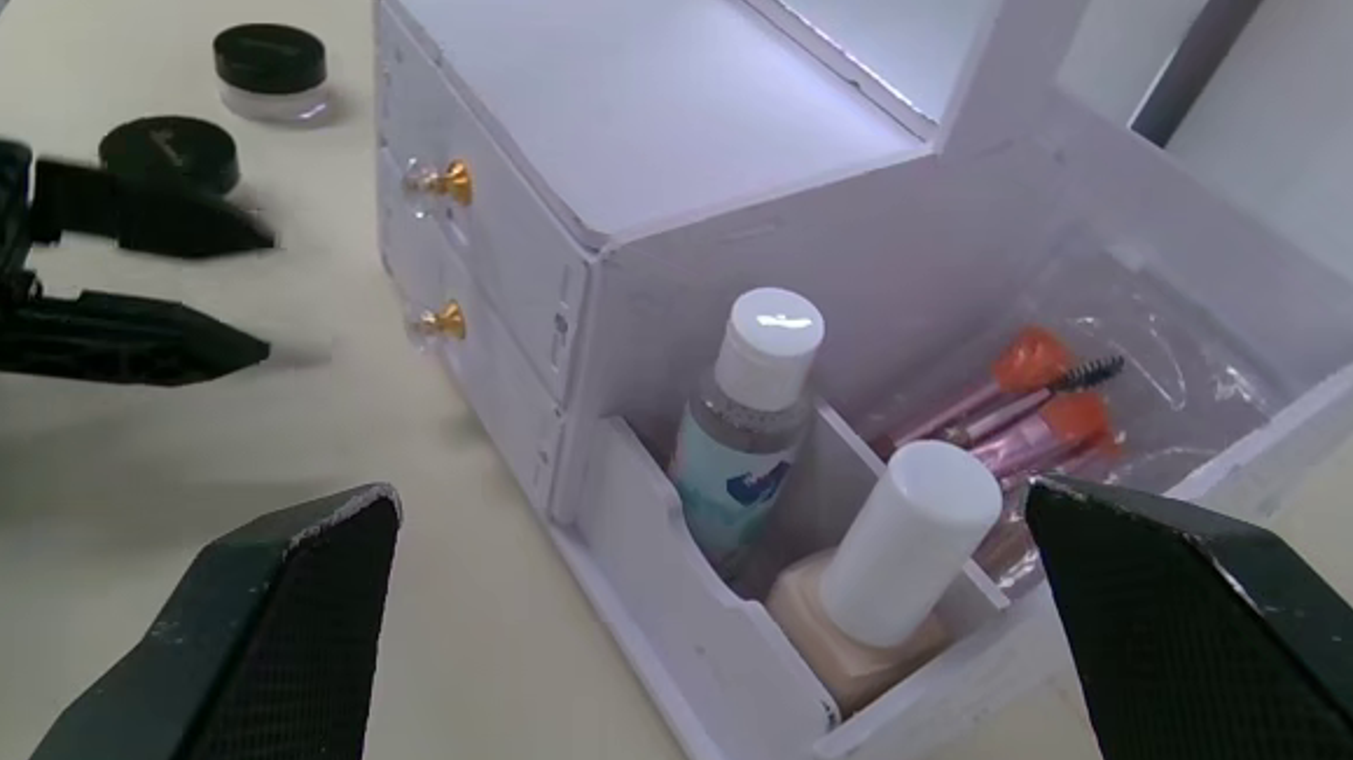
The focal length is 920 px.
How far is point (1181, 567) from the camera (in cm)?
7.5
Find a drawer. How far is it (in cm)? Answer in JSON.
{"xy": [515, 246], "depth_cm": 25.6}
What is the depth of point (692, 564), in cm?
23.9
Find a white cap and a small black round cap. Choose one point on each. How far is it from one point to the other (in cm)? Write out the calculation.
White cap: at (935, 503), depth ≈ 18.3 cm
Small black round cap: at (260, 59), depth ≈ 43.8 cm
Gap across the image ≈ 30.9 cm
Depth gap = 43.8 - 18.3 = 25.5 cm
Straight-line distance = √(gap across the image² + depth gap²) = √(30.9² + 25.5²) = 40.1 cm
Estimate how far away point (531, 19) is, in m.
0.30
